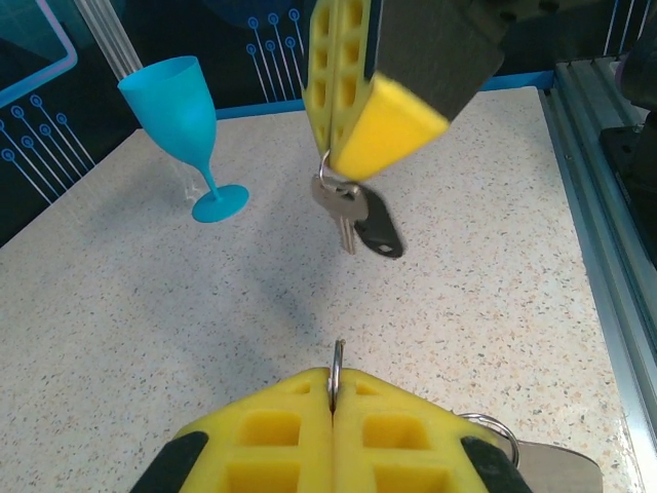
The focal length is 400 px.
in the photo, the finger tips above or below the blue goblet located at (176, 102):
below
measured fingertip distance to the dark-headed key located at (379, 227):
0.08 m
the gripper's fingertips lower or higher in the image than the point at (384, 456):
higher
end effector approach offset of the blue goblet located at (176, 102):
0.33 m
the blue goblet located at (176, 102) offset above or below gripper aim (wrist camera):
0.02 m up
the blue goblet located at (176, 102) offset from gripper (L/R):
0.15 m to the left
